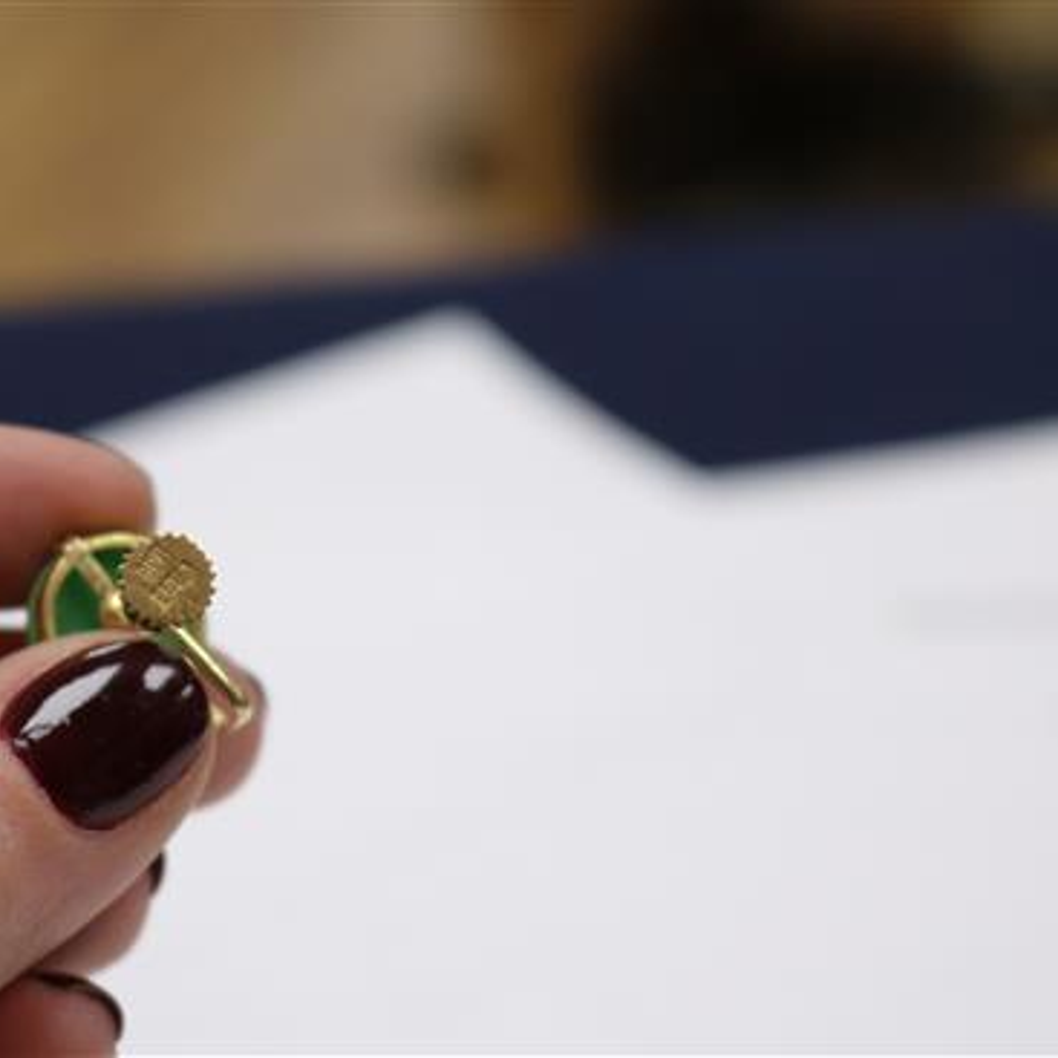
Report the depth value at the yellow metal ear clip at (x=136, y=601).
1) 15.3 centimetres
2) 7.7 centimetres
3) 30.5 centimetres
1) 15.3 centimetres
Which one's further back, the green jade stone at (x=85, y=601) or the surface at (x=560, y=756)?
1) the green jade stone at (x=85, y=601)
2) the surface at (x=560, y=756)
2) the surface at (x=560, y=756)
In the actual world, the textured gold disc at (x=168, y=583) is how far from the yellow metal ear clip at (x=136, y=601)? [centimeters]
0.2 centimetres
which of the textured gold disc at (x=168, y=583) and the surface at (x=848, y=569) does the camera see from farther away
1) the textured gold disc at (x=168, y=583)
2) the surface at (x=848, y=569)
2) the surface at (x=848, y=569)
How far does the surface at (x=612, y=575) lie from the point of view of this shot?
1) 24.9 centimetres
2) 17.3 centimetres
1) 24.9 centimetres
